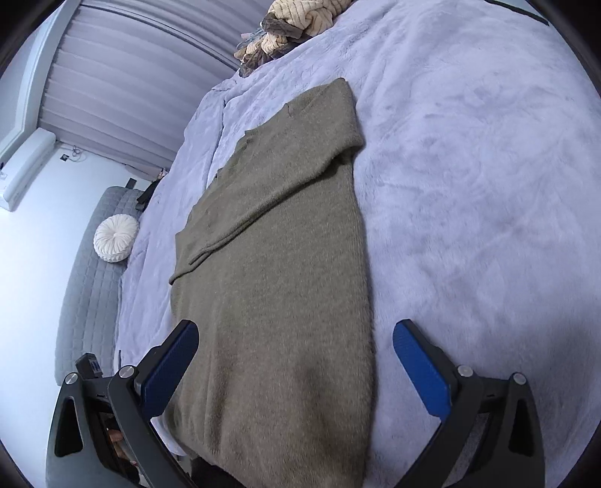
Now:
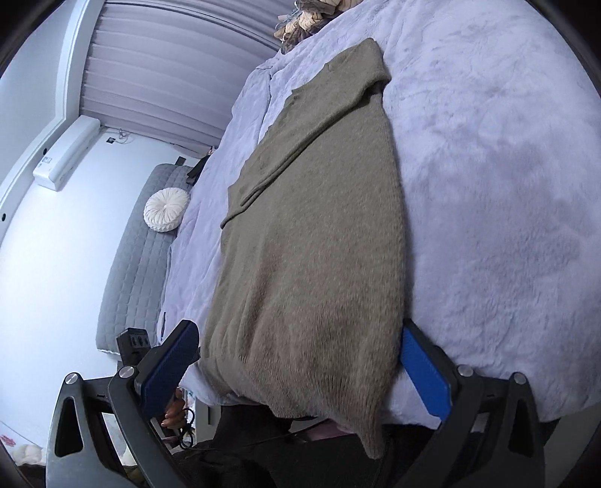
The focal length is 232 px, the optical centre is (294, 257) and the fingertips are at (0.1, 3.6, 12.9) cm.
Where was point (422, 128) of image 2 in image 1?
[406, 251]
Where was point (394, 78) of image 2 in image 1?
[370, 146]
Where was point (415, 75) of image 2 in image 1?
[400, 152]
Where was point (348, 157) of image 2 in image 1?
[309, 259]
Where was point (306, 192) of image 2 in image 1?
[260, 285]
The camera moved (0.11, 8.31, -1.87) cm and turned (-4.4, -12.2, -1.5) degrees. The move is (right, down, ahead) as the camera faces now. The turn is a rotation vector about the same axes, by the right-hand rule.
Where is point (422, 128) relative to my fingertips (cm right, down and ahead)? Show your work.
Same point in image 1: (406, 251)
Lens distortion: too large to triangulate
Depth by eye ≈ 13.0 cm
Right of the camera ≈ 9.3 cm
Down from the camera ≈ -9.3 cm
Offset = (right, down, depth) - fingertips = (9.3, -9.3, 13.0) - (0.1, 3.6, 12.9) = (9.2, -12.9, 0.1) cm
Between the fingers? no
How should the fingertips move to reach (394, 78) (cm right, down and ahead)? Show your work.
Same point in image 1: (370, 146)
Lens distortion: too large to triangulate
Depth by eye ≈ 17.8 cm
Right of the camera ≈ 10.8 cm
Down from the camera ≈ -19.4 cm
Offset = (right, down, depth) - fingertips = (10.8, -19.4, 17.8) - (0.1, 3.6, 12.9) = (10.7, -23.0, 4.9) cm
Between the fingers? no
